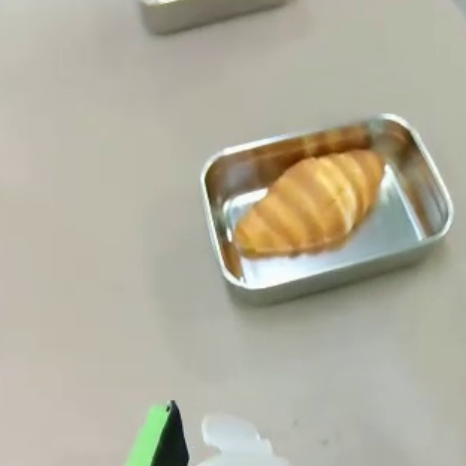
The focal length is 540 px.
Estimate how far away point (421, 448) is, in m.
0.376
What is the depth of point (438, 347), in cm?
41.2
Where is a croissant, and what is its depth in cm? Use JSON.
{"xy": [324, 194], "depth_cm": 42.8}
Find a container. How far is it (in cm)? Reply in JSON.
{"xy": [411, 218], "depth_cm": 46.4}
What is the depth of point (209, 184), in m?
0.438
